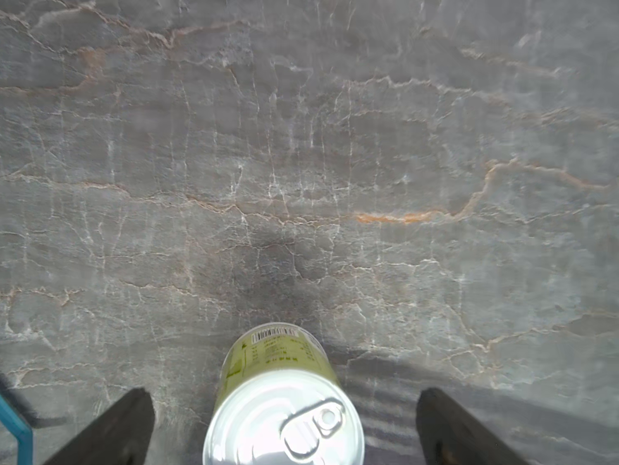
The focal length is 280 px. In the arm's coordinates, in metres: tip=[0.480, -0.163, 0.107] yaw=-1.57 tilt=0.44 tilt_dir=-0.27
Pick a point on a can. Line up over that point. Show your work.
Can: at (286, 437)
Where the gripper would land: (269, 347)
Gap right in the picture: about 0.007 m
Gap up in the picture: about -0.035 m
Picture right, in the arm's axes = (cos(yaw), sin(yaw)) = (cos(-1.57), sin(-1.57)) = (0.001, -1.000)
Picture up, in the arm's axes = (-sin(yaw), cos(yaw)) = (1.000, 0.001)
Move = gap right * picture right + gap up * picture up = 0.007 * (0.001, -1.000) + (-0.035) * (1.000, 0.001) = (-0.035, -0.007) m
New position = tip + move = (0.480, -0.163) + (-0.035, -0.007) = (0.445, -0.170) m
Length of the move = sqrt((-0.035)^2 + (-0.007)^2) = 0.036 m
Already lined up (within 0.02 m)? 0.036 >= 0.02, so no
